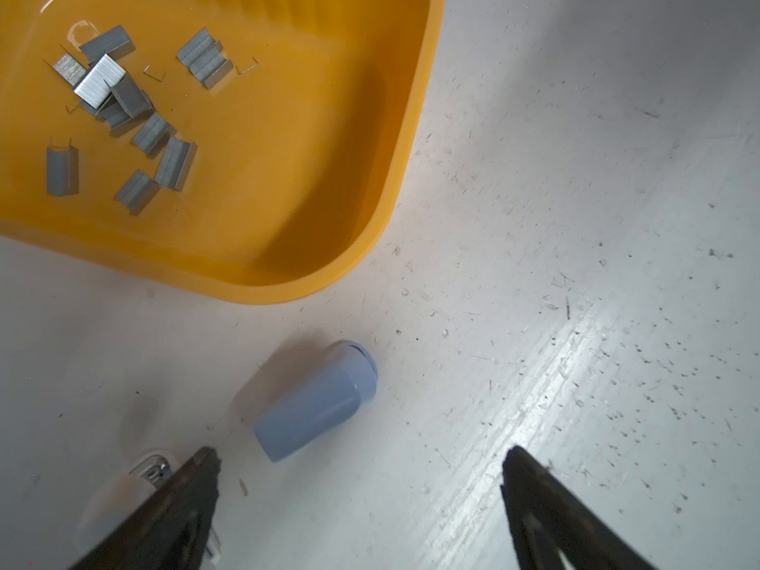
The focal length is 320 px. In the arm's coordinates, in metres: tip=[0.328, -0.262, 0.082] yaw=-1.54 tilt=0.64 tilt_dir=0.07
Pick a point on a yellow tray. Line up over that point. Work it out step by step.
Yellow tray: at (301, 133)
Spot straight below the gripper: (359, 409)
Gap right in the image ≈ -0.033 m
Gap up in the image ≈ 0.141 m
Image right, in the arm's axes = (cos(yaw), sin(yaw)) = (cos(-1.54), sin(-1.54)) = (0.031, -1.000)
Image up, in the arm's axes = (-sin(yaw), cos(yaw)) = (1.000, 0.031)
Move = gap right × image right + gap up × image up = -0.033 × (0.031, -1.000) + 0.141 × (1.000, 0.031) = (0.140, 0.037) m
New position = tip + move = (0.328, -0.262) + (0.140, 0.037) = (0.468, -0.225) m
Distance to move = √(0.140² + 0.037²) = 0.145 m
Lined up before moving (within 0.02 m)? 0.145 ≥ 0.02, so no
